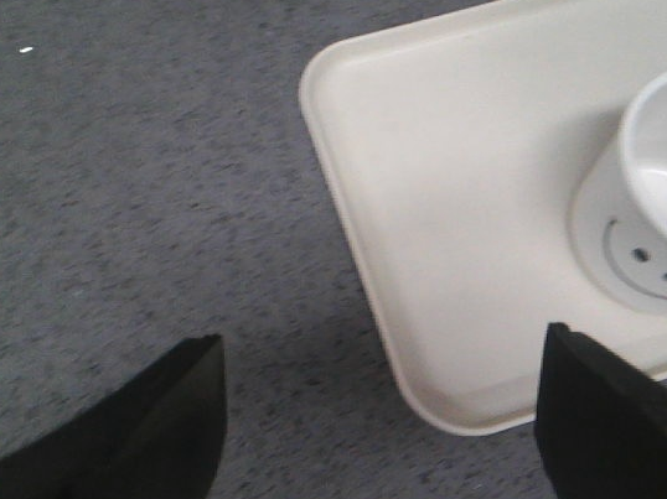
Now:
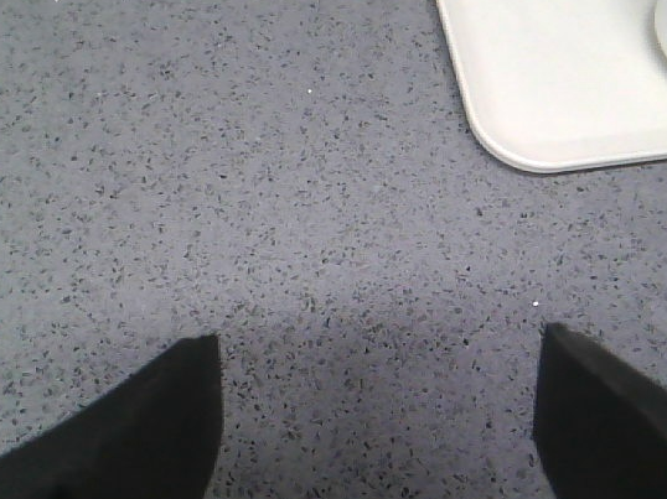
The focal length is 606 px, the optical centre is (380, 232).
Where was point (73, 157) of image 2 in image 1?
hidden
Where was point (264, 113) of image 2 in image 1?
hidden
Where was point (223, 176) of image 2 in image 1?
hidden
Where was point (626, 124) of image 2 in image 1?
hidden
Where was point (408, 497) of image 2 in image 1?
out of view
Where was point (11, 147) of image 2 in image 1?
out of view
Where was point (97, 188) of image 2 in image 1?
out of view
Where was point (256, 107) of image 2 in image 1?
hidden
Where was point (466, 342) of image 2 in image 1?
out of view
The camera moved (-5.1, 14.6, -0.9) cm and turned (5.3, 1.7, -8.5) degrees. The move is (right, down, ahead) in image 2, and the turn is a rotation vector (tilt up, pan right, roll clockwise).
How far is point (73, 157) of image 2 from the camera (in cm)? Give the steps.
Match in image 1: hidden, so can't triangulate
Depth by eye ≈ 26.6 cm
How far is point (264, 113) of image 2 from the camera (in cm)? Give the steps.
Match in image 1: hidden, so can't triangulate
Depth by eye ≈ 28.4 cm
